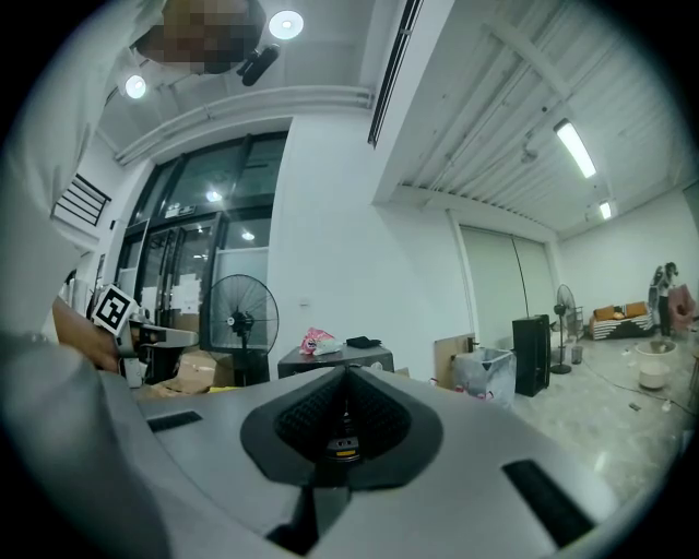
[request] The surface at [333, 341]: less than 0.49 meters from camera? (Y/N)
[reply] N
[request] Let me know the depth of the surface at [330, 332]. In meters, please.
[reply] around 1.57 meters
[request] how far between the surface at [387, 325] and the surface at [439, 157]
In meters, please.
[reply] around 1.94 meters
[request] What's the depth of the surface at [439, 157] in this frame (meters)?
[reply] around 1.43 meters
[request] What is the depth value of the surface at [492, 197] (meters)?
[reply] around 1.93 meters
[request] Work out how far the surface at [210, 233] is from the camera's viewpoint. In meters, please.
[reply] around 1.90 meters
